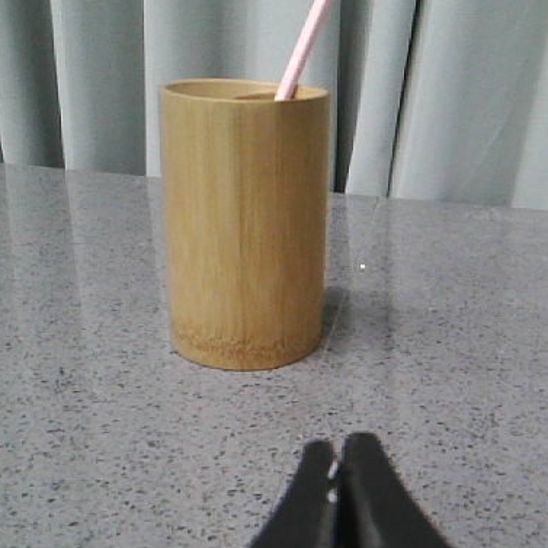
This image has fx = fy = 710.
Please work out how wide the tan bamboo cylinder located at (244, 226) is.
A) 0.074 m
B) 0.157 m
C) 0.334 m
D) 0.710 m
A) 0.074 m
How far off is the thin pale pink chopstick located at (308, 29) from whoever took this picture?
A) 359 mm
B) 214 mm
A) 359 mm
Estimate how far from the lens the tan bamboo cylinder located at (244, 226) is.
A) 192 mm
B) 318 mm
B) 318 mm
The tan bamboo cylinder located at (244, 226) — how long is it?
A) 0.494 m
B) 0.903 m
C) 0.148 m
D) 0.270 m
C) 0.148 m
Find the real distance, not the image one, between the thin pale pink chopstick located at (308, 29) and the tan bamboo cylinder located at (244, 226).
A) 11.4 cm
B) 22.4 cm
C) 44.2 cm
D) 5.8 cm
A) 11.4 cm
